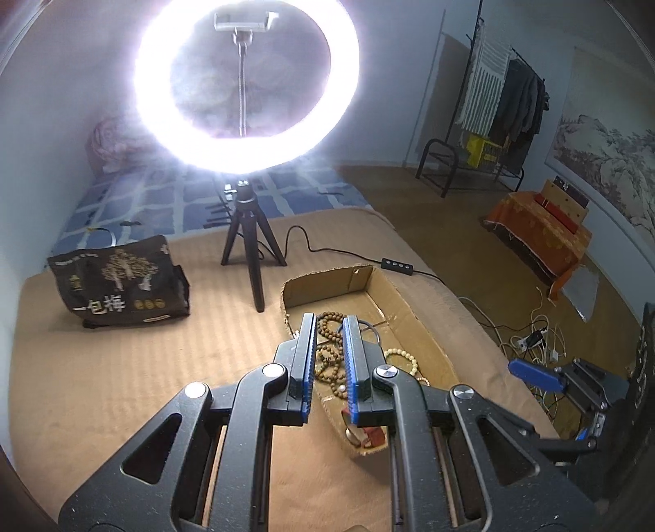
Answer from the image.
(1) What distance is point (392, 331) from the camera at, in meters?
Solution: 0.392
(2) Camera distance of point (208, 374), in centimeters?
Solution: 29.3
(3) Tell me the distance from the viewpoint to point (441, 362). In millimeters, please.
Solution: 303
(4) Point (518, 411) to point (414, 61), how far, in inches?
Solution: 82.9
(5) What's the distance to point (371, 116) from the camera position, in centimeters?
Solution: 164.3
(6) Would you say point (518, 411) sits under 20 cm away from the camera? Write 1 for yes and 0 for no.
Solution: 0
